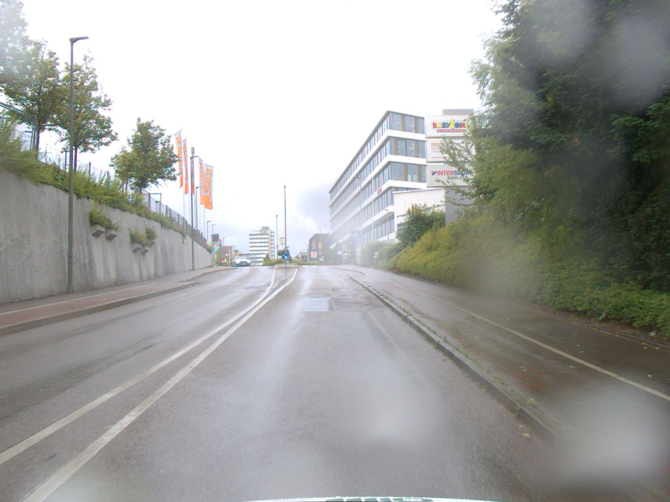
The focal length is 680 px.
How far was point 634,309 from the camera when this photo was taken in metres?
10.5

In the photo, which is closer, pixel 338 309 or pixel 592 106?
pixel 592 106

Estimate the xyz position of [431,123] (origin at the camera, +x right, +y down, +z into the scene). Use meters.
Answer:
(5.88, -7.44, 41.23)

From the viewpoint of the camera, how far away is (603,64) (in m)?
9.93

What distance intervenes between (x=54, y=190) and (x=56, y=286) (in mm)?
3169

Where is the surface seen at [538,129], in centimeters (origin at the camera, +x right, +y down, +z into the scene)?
(326, -187, 1079)

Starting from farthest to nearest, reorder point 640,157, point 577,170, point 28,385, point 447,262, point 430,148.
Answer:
point 430,148, point 447,262, point 577,170, point 640,157, point 28,385

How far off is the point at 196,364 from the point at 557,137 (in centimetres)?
623

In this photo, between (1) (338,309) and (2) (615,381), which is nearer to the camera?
(2) (615,381)

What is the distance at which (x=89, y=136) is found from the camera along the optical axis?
29551 mm

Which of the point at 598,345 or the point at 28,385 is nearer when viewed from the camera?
the point at 28,385

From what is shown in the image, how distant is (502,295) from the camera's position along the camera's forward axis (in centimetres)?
1739

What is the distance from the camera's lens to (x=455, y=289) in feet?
68.4

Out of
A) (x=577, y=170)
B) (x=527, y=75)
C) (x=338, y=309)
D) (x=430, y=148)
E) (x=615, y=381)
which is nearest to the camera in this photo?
(x=615, y=381)

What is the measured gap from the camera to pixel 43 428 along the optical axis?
622 centimetres

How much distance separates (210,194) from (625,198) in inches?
2448

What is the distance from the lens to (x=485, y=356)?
870 centimetres

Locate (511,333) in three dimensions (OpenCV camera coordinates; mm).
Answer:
(2822, 1250, 10763)

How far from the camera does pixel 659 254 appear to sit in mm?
10559

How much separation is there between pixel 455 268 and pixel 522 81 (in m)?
13.2

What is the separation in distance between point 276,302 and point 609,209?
1066 cm

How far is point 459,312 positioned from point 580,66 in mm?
5704

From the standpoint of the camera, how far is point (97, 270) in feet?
83.3
